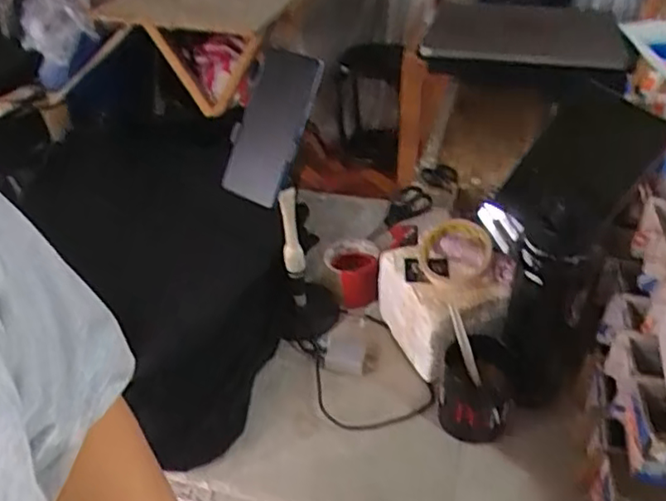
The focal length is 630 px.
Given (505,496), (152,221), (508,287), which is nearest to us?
(505,496)

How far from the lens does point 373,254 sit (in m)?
0.983

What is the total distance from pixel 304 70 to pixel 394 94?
2.152 meters

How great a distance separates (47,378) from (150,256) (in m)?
1.069

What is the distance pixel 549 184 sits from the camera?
0.945 m

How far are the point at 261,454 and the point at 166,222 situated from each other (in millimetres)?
707

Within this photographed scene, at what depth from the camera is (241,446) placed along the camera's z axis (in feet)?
2.398

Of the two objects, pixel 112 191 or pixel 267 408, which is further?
pixel 112 191

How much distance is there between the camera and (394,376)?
831mm

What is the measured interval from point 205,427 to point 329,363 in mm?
190

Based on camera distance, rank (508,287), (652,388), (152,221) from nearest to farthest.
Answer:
(652,388)
(508,287)
(152,221)

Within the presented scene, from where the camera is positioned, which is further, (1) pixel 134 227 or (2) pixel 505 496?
(1) pixel 134 227

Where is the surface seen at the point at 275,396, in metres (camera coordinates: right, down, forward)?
(-0.074, 0.186, 0.805)

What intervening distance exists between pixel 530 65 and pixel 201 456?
1.277 m

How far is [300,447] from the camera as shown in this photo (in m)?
0.738

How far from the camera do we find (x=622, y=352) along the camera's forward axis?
643 mm

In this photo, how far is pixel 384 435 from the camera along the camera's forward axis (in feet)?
2.408

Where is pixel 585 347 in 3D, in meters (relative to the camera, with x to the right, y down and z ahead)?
(0.275, 0.106, 0.686)

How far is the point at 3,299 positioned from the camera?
0.266m

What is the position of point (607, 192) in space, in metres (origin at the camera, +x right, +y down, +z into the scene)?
(0.398, -0.085, 0.912)

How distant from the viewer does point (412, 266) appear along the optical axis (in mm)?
821

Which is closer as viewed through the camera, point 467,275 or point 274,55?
point 274,55

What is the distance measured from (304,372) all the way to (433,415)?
0.184 m
